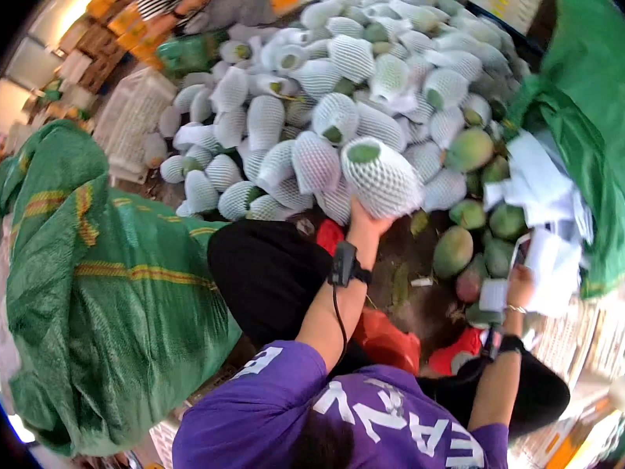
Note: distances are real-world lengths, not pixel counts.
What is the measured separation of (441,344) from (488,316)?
0.186 m

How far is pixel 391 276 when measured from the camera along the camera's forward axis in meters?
0.707

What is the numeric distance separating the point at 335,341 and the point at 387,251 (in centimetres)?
43.6

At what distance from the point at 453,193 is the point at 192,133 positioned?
3.179 feet

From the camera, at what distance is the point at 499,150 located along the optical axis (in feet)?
1.675

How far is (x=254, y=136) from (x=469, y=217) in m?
0.709

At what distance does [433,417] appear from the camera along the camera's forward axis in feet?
0.687

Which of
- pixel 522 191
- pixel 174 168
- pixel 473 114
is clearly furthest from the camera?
pixel 174 168

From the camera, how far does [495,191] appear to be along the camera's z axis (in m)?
0.505

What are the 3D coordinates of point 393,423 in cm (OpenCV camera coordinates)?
(8.7, 21.7, 20.0)

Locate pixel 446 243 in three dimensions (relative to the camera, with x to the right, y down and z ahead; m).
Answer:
(0.375, 0.026, 0.597)

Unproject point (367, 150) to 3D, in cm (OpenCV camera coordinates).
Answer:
(8.6, -13.3, 35.7)

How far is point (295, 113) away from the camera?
71.2cm

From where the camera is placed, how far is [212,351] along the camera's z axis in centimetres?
47.8

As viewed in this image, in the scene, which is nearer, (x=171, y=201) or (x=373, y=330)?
(x=373, y=330)

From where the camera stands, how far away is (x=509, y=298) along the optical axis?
1.215ft

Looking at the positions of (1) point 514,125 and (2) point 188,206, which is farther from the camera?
(2) point 188,206

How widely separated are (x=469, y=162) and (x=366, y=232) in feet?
1.379

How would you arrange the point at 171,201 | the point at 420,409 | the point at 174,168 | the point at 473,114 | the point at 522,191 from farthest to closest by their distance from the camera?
the point at 171,201
the point at 174,168
the point at 473,114
the point at 522,191
the point at 420,409

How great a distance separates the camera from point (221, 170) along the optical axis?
0.809 m

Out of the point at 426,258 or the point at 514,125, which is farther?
the point at 426,258

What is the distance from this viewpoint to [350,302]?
37.7 centimetres

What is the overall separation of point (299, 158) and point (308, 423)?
1.880 feet
